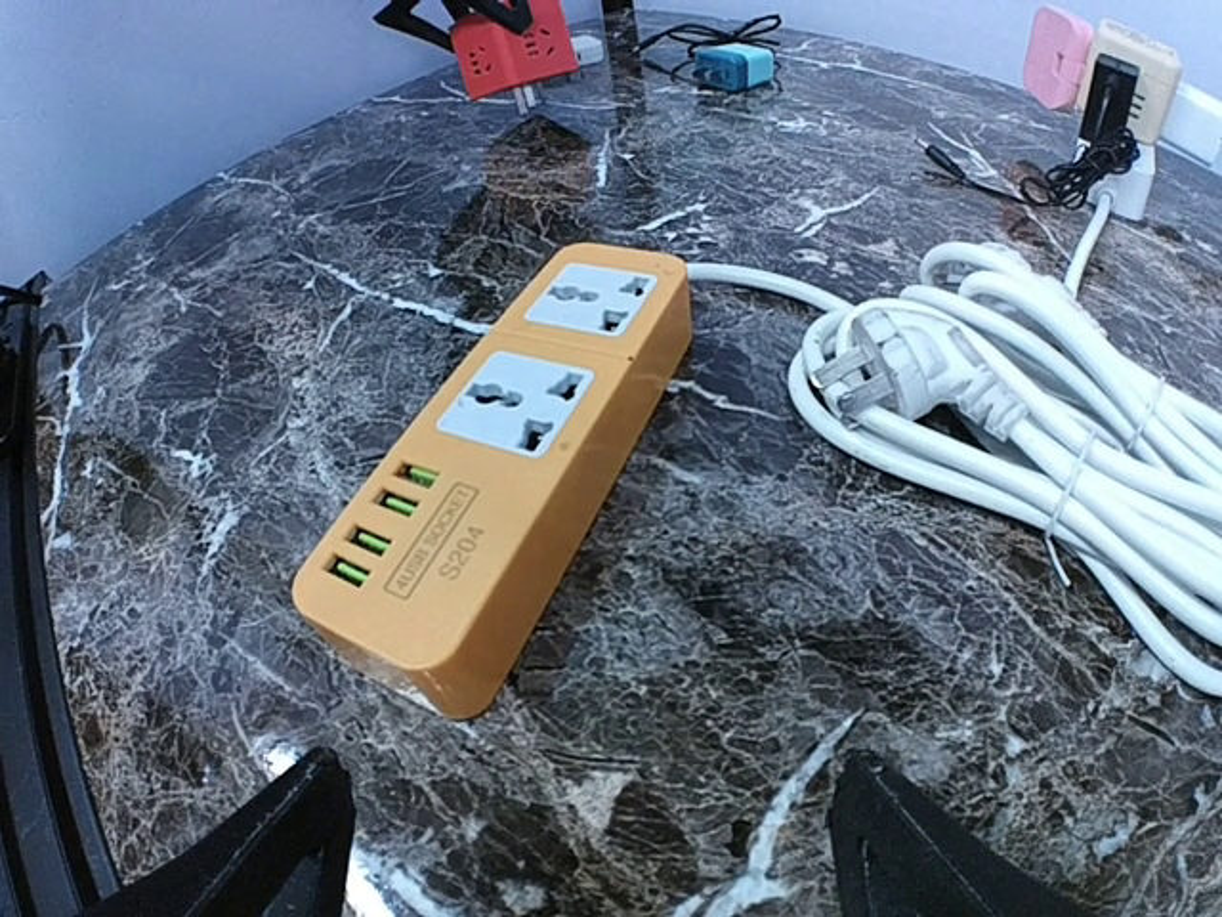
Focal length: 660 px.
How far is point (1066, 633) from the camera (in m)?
0.138
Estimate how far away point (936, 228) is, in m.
0.266
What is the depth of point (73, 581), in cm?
19.5
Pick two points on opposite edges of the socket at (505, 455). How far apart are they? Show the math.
Real span: about 5.6 cm
Opposite edges: (423, 408), (598, 509)
Span in the image = sqrt((598 - 423)^2 + (509 - 408)^2) = 202 px
